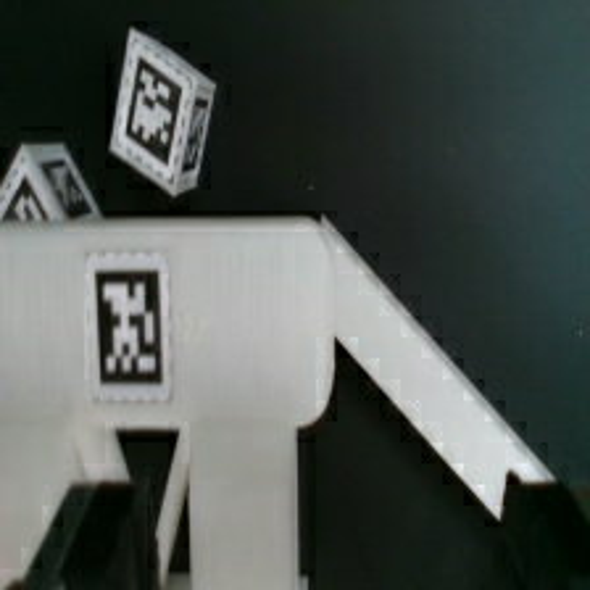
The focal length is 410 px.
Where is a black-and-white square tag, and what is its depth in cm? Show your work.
Pixel: (127, 296)
Endpoints: (90, 326), (167, 326)
Size in pixels = 167 - 90 = 77 px
Real size: about 2.3 cm
Depth = focal length * real size / size in pixels = 410 * 2.3 / 77 = 12.2 cm
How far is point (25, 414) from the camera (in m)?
0.126
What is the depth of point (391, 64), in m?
0.198
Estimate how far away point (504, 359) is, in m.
0.210
